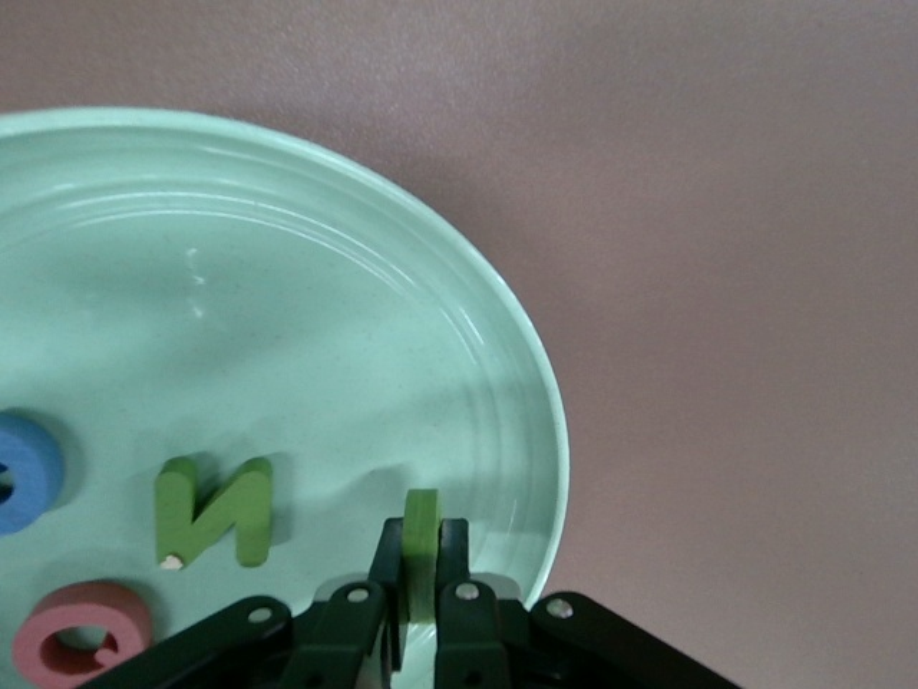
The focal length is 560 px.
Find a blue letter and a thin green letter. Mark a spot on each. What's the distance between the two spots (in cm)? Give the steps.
Blue letter: at (22, 474), depth: about 13.5 cm
Thin green letter: at (419, 513), depth: about 14.8 cm
Difference across the image: about 9.8 cm
Depth difference = 14.8 - 13.5 = 1.3 cm
Distance = sqrt(difference across the image^2 + depth difference^2) = sqrt(9.8^2 + 1.3^2) = 9.9 cm
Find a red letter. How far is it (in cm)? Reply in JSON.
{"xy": [85, 633], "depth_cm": 15.9}
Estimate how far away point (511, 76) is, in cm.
14.6
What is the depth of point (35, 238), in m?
0.13
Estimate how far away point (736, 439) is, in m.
0.20
